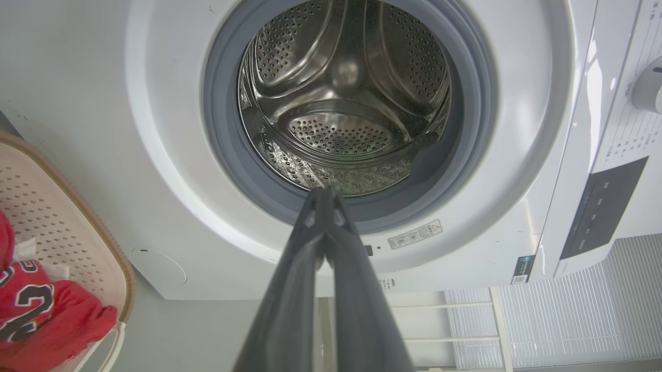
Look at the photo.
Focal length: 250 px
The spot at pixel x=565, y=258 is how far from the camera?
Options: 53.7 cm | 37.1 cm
37.1 cm
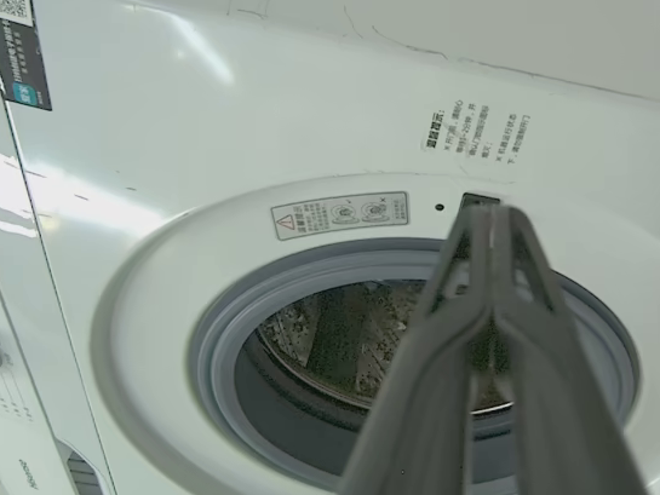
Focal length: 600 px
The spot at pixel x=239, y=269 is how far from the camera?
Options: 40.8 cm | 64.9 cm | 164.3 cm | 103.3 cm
40.8 cm
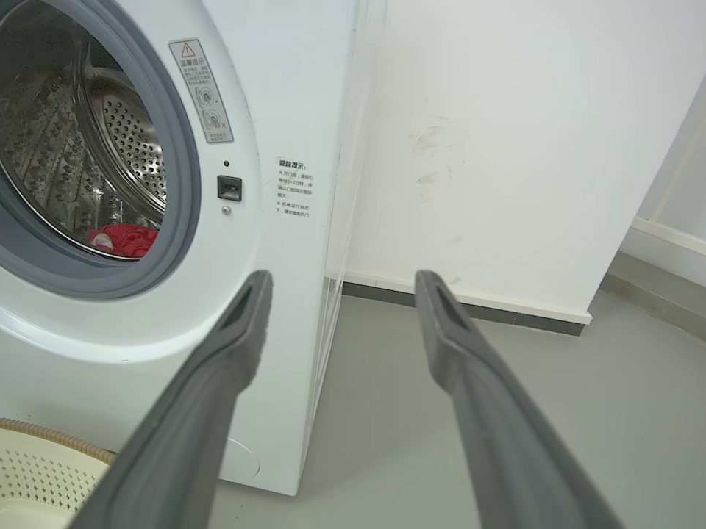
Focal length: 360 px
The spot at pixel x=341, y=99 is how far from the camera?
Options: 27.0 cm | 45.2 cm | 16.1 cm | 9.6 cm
27.0 cm
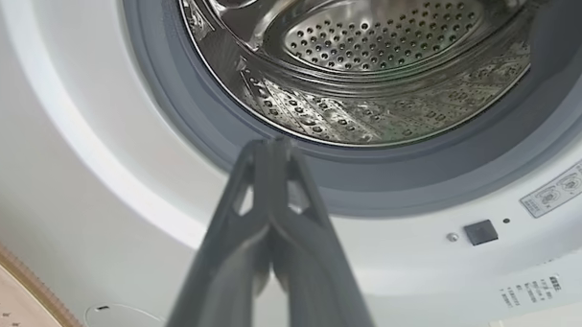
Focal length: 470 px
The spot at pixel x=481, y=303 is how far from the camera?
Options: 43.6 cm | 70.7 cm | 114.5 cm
43.6 cm
